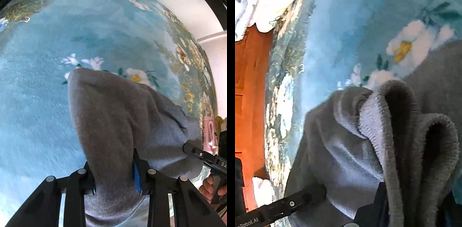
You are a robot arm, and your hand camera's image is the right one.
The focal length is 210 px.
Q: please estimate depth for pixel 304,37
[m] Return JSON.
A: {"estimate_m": 0.563}
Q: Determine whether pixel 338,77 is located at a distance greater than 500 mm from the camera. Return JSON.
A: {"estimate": false}
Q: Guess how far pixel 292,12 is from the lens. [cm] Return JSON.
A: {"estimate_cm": 75.1}
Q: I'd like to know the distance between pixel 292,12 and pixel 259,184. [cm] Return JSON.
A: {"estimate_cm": 72.1}
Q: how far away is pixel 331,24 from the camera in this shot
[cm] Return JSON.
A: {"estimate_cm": 41.7}
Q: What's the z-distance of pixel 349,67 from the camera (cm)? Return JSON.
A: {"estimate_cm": 33.3}
